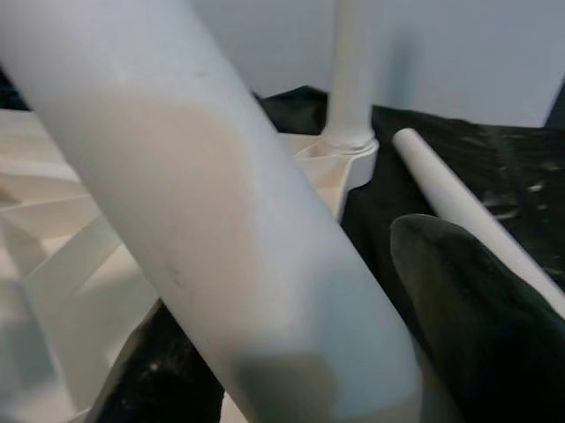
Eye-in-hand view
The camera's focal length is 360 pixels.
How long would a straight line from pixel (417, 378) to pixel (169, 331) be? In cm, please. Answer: 4.6 cm
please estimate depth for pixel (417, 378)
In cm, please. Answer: 6.6 cm
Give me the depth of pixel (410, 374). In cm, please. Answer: 6.6 cm
